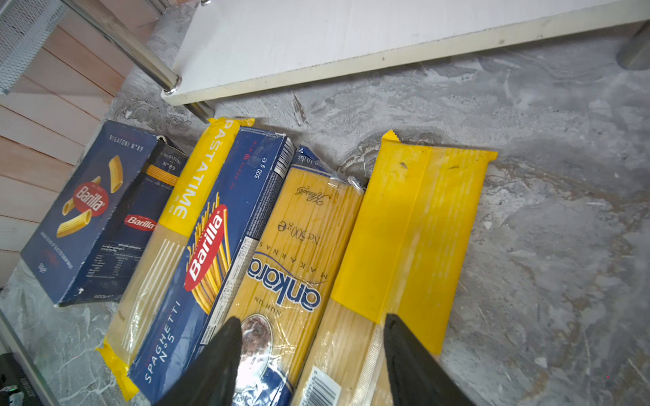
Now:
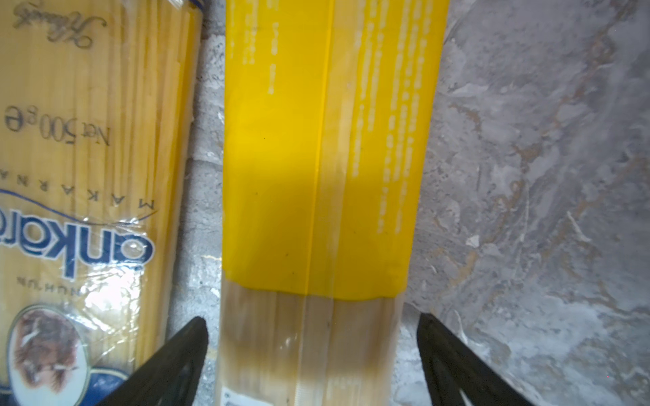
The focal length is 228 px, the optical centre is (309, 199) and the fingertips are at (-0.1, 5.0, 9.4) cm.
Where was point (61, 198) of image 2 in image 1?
[289, 263]
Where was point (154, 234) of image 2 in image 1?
[322, 293]
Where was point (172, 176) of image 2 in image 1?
[337, 264]
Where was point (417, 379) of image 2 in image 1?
out of view
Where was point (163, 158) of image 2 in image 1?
[335, 254]
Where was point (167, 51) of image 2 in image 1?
[350, 209]
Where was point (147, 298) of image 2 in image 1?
[308, 330]
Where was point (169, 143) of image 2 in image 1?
[340, 248]
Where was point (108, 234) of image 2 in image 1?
[302, 286]
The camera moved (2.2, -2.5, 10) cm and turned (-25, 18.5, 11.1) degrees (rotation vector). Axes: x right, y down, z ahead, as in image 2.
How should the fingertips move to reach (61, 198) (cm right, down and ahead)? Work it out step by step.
In image 1: (289, 263)
Lens distortion: small
Corrected for the turn = (289, 263) rotated by (25, -18.5, -11.1) degrees = (215, 173)
Parallax in x = 215 - 61 = 154 px
Pixels from centre = 215 - 309 = -94 px
Depth = (focal length · move right - pixels from centre · move ahead) / parallax = (228 · 2.2 - (-94) · 10) / 154 = (501.6 - (-940)) / 154 = 1441.6 / 154 = 9.4 cm
Right of the camera = (x - centre x) · depth / focal length = (61 - 309) · 9.4 / 228 = -10.2 cm
Down from the camera = (y - centre y) · depth / focal length = (198 - 199) · 9.4 / 228 = 0.0 cm
Offset = (right, down, depth) - fingertips = (-10.2, 0.0, 9.4) - (-0.1, 5.0, 9.4) = (-10.1, -5.0, 0.0) cm
If I closed now, would that point be between the fingertips? no
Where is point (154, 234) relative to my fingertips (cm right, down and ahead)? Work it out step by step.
In image 1: (322, 293)
Lens distortion: small
Corrected for the turn = (322, 293) rotated by (25, -18.5, -11.1) degrees = (256, 193)
Parallax in x = 256 - 154 = 102 px
Pixels from centre = 256 - 309 = -53 px
Depth = (focal length · move right - pixels from centre · move ahead) / parallax = (228 · 2.2 - (-53) · 10) / 102 = (501.6 - (-530)) / 102 = 1031.6 / 102 = 10.1 cm
Right of the camera = (x - centre x) · depth / focal length = (154 - 309) · 10.1 / 228 = -6.9 cm
Down from the camera = (y - centre y) · depth / focal length = (234 - 199) · 10.1 / 228 = 1.6 cm
Offset = (right, down, depth) - fingertips = (-6.9, 1.6, 10.1) - (-0.1, 5.0, 9.4) = (-6.8, -3.4, 0.7) cm
If I closed now, would that point be between the fingertips? no
